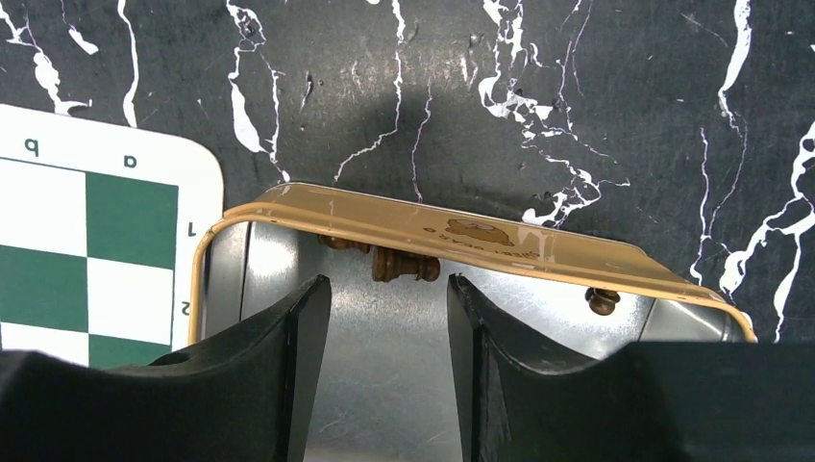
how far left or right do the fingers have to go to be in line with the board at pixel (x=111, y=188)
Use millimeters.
Roughly 112 mm to the left.
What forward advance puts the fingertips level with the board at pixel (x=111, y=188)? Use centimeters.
4.2 cm more.
